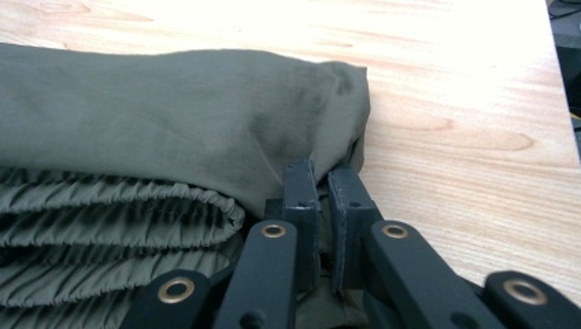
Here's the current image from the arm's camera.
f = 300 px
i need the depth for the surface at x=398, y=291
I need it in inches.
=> 2.2 inches
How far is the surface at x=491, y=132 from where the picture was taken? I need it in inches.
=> 6.7 inches
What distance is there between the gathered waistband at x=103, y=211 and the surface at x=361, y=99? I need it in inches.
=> 4.6 inches
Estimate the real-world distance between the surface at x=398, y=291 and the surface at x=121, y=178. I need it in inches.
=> 3.5 inches
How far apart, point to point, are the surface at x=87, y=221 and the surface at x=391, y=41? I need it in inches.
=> 8.7 inches
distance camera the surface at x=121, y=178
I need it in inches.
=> 3.8 inches
